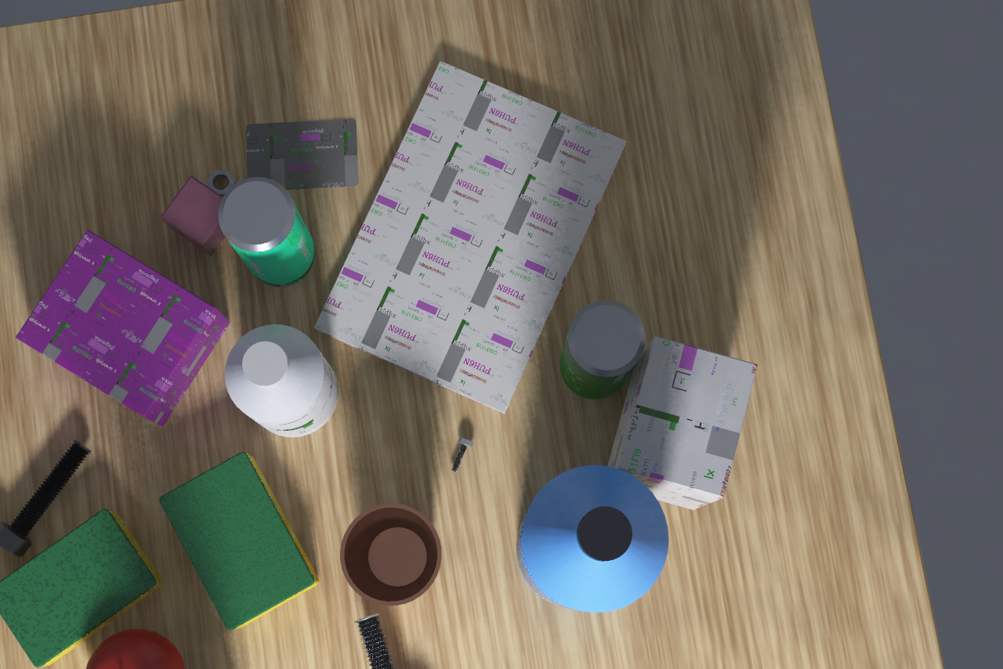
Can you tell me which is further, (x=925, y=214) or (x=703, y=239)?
(x=925, y=214)

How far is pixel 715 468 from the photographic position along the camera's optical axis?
1.02 metres

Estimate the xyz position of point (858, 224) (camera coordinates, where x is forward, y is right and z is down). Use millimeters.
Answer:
(2020, 464, -143)

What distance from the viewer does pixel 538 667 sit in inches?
45.21

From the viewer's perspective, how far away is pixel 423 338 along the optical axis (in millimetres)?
1178

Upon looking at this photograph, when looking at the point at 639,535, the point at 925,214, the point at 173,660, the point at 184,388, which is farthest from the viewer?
the point at 925,214

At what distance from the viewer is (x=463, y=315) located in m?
1.18

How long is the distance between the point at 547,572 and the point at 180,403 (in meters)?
0.39

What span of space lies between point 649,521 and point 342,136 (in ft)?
1.48

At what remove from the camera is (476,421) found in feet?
3.86

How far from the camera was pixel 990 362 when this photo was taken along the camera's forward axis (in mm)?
1992

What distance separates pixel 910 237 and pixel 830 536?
0.94m

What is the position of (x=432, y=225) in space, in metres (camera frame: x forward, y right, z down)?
(1.192, -0.053, -0.084)

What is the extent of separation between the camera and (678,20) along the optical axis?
123.1cm

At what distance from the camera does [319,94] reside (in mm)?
1219

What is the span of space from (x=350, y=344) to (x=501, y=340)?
0.378 feet

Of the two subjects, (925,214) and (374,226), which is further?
(925,214)
